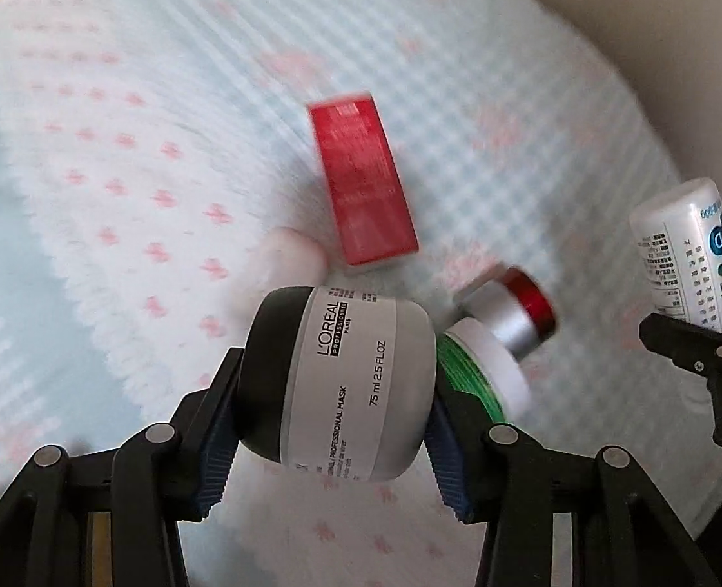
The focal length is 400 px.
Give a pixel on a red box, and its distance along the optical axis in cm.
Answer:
(365, 183), 22.4 cm

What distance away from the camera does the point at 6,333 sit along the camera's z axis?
21.6cm

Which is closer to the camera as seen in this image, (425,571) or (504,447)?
(504,447)

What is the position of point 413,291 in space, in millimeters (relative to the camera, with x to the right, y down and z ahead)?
(34, -1, 258)

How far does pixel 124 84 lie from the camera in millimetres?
247

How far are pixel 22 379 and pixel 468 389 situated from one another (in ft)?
1.015

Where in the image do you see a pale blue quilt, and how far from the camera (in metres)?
[75,250], 0.232 metres

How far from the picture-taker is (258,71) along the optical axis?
26.2 cm

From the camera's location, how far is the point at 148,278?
0.238 meters

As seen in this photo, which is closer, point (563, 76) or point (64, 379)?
point (64, 379)

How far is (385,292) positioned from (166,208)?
15.9cm

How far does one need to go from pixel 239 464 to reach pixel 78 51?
37.6cm

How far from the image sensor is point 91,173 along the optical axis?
0.238 m

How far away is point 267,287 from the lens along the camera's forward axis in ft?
0.812

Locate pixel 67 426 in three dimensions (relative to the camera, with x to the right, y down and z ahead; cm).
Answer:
(-20.8, 10.3, 21.8)

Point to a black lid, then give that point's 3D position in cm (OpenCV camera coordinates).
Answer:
(271,378), at (-2.1, 2.0, 9.2)

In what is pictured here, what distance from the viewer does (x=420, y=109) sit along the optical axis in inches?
10.71

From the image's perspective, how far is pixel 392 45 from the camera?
277 millimetres

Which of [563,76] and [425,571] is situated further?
[563,76]

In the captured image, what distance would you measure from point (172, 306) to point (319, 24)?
9.87 inches
